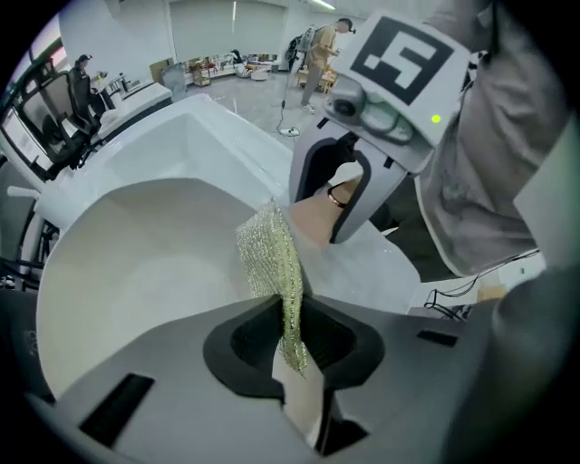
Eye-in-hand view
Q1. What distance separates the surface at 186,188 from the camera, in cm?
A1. Around 13.0 centimetres.

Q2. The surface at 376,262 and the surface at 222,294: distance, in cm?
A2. Straight line: 20.0 centimetres.

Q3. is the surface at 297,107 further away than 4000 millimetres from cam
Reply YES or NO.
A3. NO

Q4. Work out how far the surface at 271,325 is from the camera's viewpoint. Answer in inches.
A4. 3.1 inches.

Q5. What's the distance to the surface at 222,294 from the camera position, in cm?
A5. The camera is 14.8 centimetres from the surface at 222,294.

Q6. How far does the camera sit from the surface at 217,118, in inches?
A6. The depth is 9.5 inches.

